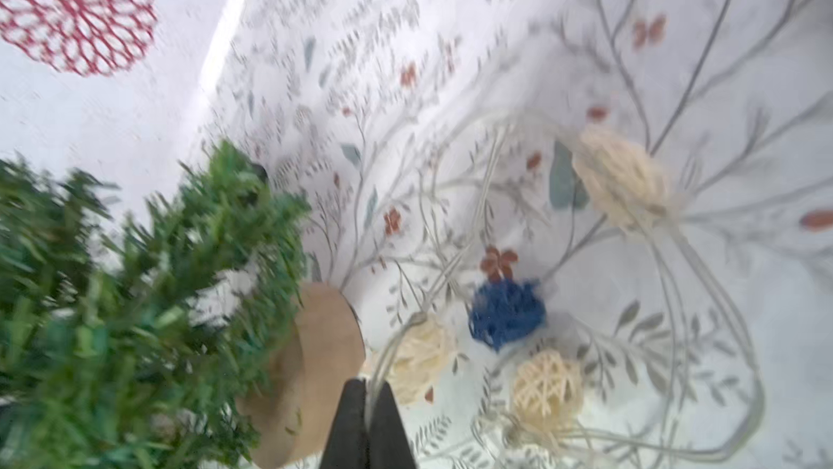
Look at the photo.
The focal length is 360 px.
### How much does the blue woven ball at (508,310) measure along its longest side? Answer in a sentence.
That's around 36 millimeters.

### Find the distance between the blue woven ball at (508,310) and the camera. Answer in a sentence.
Its depth is about 165 millimeters.

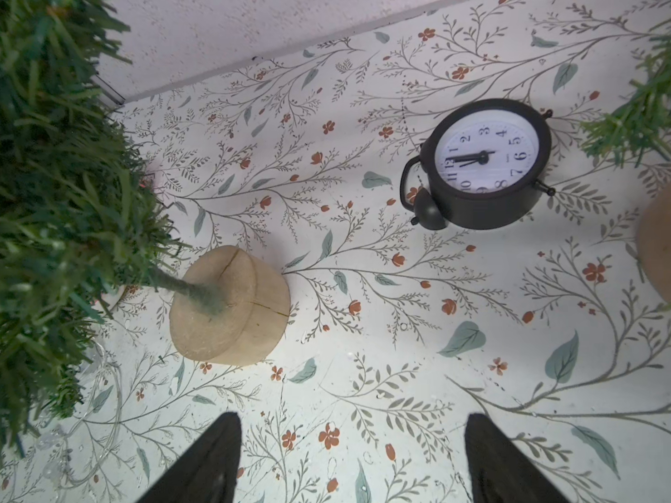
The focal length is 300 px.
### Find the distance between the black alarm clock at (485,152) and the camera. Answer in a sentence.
Its depth is about 227 millimeters.

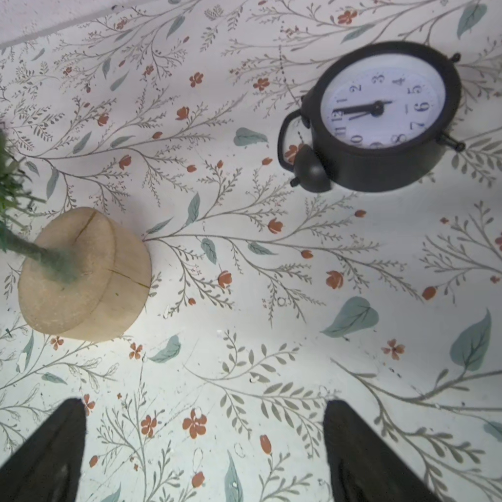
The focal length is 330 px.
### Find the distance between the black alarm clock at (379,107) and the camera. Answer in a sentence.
Its depth is about 212 millimeters.

